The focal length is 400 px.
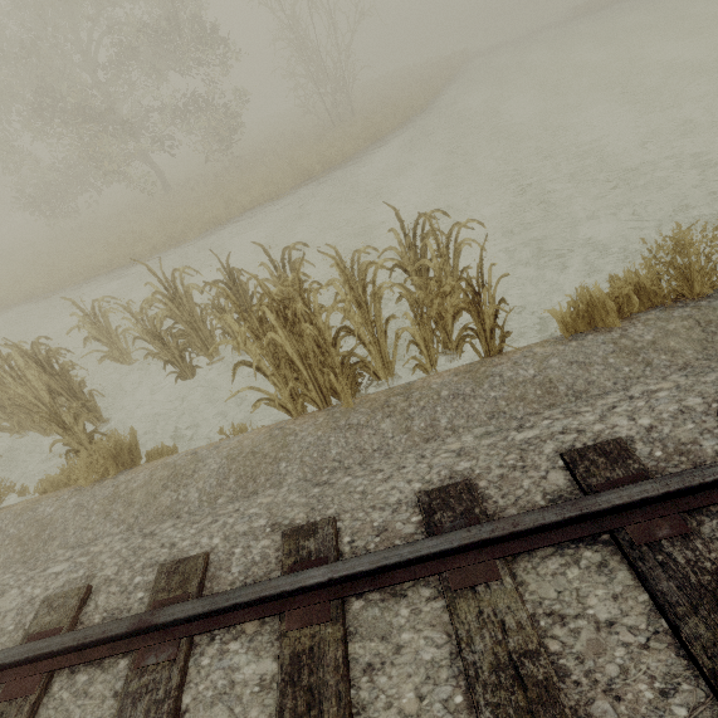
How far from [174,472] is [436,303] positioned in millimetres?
3257

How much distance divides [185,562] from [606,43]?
27104 mm

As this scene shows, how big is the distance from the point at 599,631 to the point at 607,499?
2.09ft

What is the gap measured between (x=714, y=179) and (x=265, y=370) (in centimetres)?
794

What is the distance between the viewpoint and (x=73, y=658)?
250 cm

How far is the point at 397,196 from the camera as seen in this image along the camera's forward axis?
1127cm

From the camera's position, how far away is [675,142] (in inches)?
335

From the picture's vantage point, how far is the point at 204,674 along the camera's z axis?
2276 mm

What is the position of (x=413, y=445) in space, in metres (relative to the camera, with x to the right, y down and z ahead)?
(0.45, 0.73, 3.35)

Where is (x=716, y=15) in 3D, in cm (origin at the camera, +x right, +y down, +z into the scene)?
(1457, -1399, 1731)

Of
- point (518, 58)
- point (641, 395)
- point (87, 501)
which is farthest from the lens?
point (518, 58)

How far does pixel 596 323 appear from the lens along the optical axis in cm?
397

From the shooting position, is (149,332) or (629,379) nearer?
(629,379)

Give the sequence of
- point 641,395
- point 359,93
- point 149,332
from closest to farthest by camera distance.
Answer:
1. point 641,395
2. point 149,332
3. point 359,93

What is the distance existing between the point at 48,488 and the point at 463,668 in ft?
17.2

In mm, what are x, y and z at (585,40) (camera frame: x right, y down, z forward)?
(12036, -16922, 22386)

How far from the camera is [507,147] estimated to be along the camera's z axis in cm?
1169

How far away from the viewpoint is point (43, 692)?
244 cm

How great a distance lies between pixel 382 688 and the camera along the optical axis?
1985mm

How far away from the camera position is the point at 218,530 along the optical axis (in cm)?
308

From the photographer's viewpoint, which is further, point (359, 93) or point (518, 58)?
point (359, 93)

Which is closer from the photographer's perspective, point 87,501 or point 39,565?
point 39,565

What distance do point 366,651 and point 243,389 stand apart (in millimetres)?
3018
